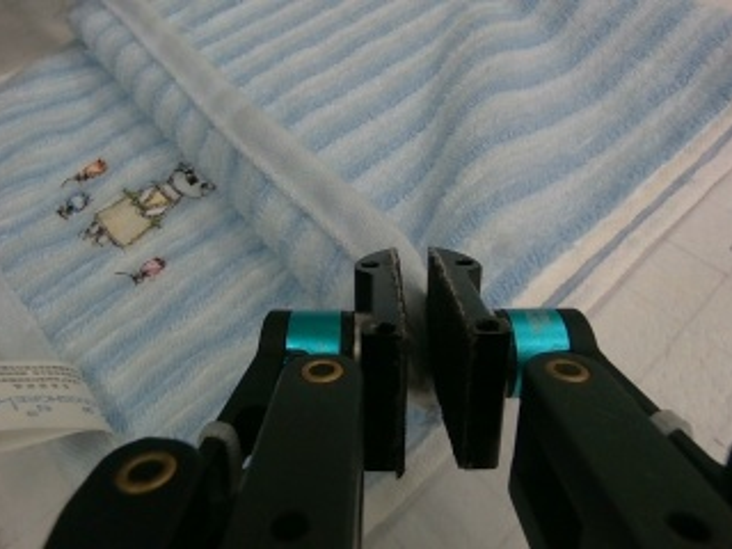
The point at (133, 303) lies at roughly 154 mm from the camera.
Comparing the white care label located at (1, 406) with the point at (8, 104), the object at greater depth is the point at (8, 104).
The estimated depth of the point at (625, 220) from the camera is 159 mm.
The z-distance from the camera to the point at (671, 225) is 158 mm.
Measured point to point, the point at (625, 220) and the white care label located at (1, 406) are 176 mm apart.
Seen from the camera, the point at (449, 357) lies at a depth of 85 mm.
The point at (110, 120) sits 207 mm from the camera.
